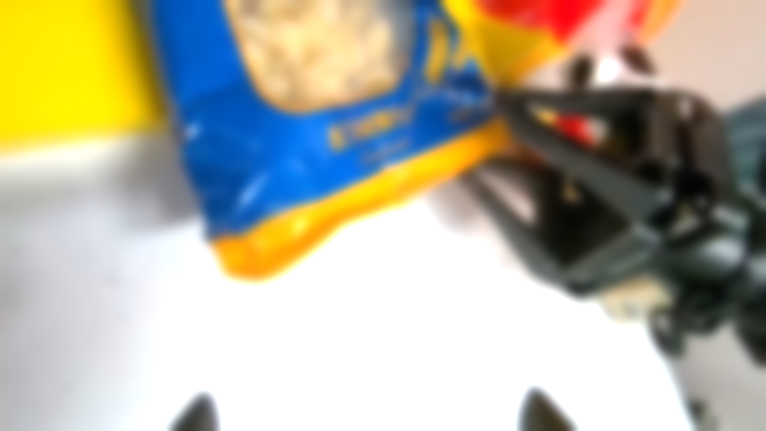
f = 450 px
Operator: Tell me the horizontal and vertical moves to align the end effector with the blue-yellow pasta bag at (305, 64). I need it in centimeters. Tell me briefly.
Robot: 1.9 cm left and 4.6 cm up should do it.
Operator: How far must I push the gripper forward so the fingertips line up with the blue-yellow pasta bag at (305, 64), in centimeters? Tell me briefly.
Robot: 8.7 cm more.
